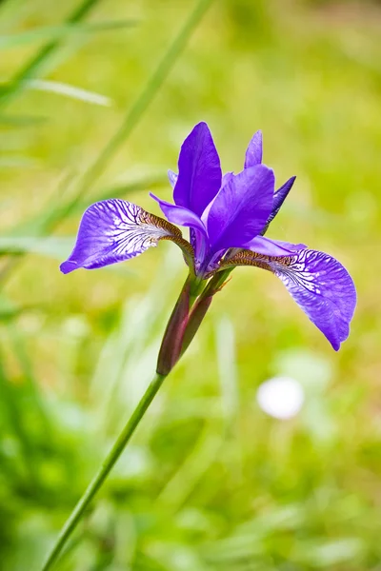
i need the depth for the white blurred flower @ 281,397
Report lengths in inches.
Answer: 19.0in
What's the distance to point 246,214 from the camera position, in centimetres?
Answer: 21.5cm
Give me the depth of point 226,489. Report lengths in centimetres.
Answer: 45.7cm
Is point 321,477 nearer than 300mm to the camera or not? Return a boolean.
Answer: false
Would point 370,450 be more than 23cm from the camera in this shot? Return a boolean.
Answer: true
